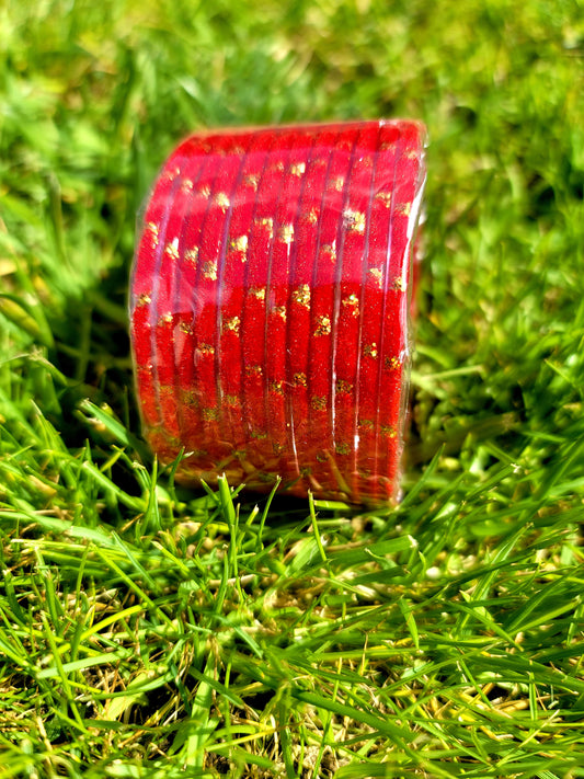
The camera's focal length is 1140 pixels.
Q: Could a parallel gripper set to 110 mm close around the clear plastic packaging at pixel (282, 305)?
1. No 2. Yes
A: 2. Yes
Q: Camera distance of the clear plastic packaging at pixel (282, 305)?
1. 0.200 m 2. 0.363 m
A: 1. 0.200 m
